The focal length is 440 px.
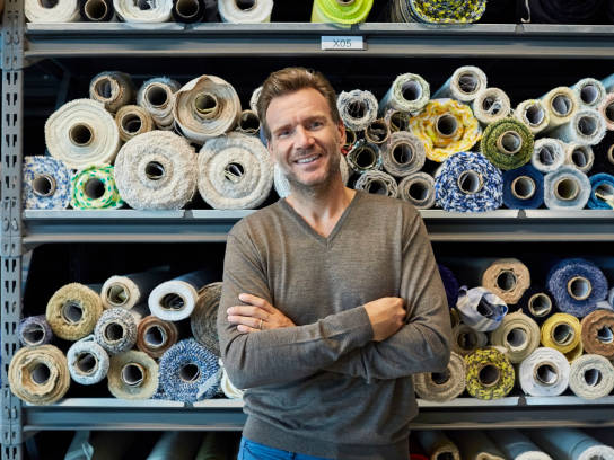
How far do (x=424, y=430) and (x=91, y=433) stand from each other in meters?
1.13

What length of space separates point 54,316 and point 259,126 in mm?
816

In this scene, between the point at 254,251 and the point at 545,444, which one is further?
the point at 545,444

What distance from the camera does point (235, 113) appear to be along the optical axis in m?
1.27

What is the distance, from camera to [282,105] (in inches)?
39.2

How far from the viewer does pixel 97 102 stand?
130 centimetres

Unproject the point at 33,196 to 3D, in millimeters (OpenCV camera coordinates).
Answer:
(-805, -98, 1309)

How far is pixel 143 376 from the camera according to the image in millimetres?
1313

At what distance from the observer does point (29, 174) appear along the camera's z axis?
1.31 metres

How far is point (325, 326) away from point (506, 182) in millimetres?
766

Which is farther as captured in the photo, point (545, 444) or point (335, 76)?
point (335, 76)

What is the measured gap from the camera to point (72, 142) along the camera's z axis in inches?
51.0

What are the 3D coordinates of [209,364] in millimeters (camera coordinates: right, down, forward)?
(-285, 395, 1290)

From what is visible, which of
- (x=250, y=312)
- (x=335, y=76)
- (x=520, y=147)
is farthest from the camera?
(x=335, y=76)

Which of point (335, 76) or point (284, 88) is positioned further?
point (335, 76)

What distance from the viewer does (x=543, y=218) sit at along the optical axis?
1.27 metres

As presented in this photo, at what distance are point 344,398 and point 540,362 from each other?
691mm

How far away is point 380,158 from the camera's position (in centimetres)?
127

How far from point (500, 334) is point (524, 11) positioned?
980 millimetres

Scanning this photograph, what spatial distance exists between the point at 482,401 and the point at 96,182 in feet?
4.35

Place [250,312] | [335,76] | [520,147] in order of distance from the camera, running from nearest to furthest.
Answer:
[250,312]
[520,147]
[335,76]

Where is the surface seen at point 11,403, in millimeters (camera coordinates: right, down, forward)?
(-874, 513, 1320)

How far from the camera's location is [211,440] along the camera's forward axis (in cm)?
151
